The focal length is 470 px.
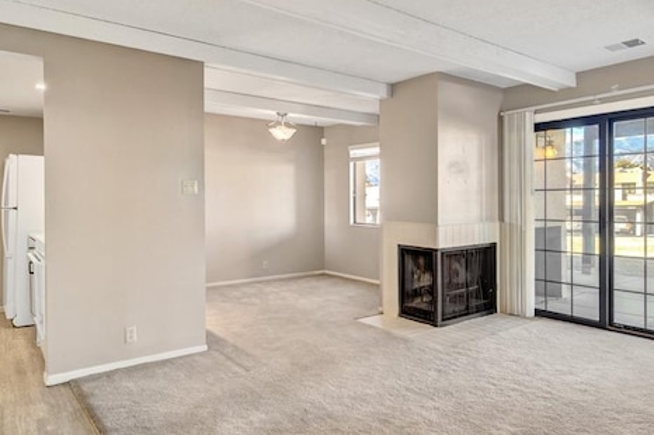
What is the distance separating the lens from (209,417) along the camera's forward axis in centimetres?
292

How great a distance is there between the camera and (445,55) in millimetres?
3778

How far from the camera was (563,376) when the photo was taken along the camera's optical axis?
351cm

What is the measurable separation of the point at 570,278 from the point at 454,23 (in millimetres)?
3154

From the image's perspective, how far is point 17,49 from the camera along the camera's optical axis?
10.7 ft

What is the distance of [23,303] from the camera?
497 cm

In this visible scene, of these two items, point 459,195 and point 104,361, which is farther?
point 459,195

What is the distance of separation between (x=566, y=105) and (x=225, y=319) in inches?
170

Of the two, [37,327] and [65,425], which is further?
[37,327]

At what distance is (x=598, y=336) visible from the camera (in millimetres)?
4532

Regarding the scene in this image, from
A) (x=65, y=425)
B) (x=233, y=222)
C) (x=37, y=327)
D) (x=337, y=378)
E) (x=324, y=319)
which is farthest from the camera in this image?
(x=233, y=222)

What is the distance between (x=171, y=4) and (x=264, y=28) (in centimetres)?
70

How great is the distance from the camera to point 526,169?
5251 millimetres

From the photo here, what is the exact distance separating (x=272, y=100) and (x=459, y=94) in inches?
92.5

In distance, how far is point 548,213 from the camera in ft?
17.5

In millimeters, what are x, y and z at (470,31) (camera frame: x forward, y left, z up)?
(3763, -1160, 1497)

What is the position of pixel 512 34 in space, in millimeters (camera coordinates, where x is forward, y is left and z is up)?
(3808, -1519, 1495)

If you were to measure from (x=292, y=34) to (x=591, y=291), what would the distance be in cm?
397

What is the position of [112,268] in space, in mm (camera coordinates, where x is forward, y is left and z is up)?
(3719, 1653, -394)

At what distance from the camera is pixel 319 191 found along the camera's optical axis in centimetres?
846

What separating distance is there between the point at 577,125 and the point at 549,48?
125cm

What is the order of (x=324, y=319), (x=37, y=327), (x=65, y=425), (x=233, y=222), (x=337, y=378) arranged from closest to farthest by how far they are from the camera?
(x=65, y=425) < (x=337, y=378) < (x=37, y=327) < (x=324, y=319) < (x=233, y=222)

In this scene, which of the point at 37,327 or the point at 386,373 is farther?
the point at 37,327
